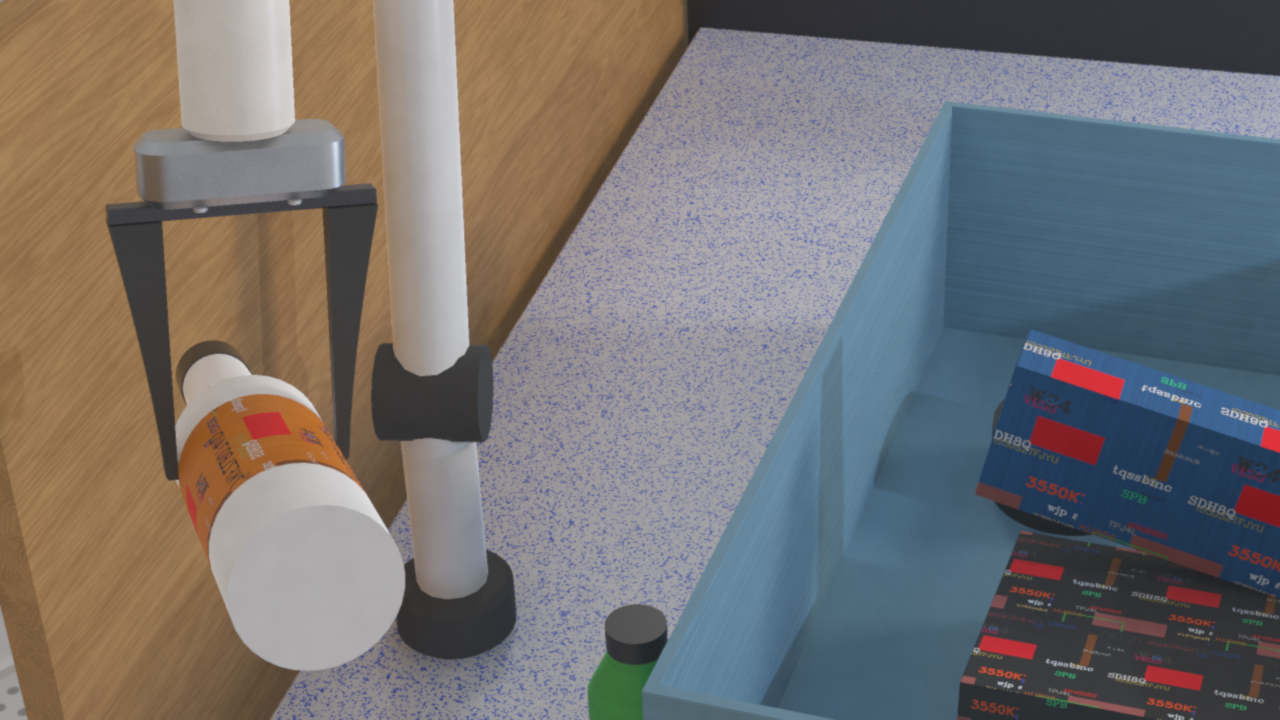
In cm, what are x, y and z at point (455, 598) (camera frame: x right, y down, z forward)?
(-10.3, 13.3, 126.8)

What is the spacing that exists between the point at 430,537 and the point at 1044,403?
340mm

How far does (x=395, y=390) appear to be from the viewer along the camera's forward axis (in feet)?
3.916

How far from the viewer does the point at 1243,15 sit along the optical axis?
1843 mm

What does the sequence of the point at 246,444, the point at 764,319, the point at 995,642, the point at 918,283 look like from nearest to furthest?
the point at 246,444
the point at 995,642
the point at 918,283
the point at 764,319

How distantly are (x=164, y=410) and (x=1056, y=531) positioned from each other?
665 millimetres

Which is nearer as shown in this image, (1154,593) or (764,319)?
(1154,593)

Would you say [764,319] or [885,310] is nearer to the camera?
[885,310]

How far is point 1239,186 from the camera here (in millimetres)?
1423

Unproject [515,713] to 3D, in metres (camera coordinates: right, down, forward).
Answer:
(-0.068, 0.192, 1.238)

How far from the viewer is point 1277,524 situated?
117.1 centimetres

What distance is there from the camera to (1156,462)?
1.175 meters

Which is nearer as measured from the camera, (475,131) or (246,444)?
(246,444)

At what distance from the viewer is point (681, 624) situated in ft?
3.377

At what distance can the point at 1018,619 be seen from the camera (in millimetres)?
1177

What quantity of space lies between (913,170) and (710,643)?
426 millimetres

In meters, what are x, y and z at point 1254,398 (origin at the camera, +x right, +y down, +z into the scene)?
(0.395, 0.025, 1.463)

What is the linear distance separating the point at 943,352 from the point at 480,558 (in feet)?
1.328

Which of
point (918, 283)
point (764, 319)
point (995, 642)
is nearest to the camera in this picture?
point (995, 642)

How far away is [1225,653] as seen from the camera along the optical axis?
1149mm

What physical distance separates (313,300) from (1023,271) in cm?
49.6

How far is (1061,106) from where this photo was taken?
183.0 cm

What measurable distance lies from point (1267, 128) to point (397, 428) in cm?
87.8
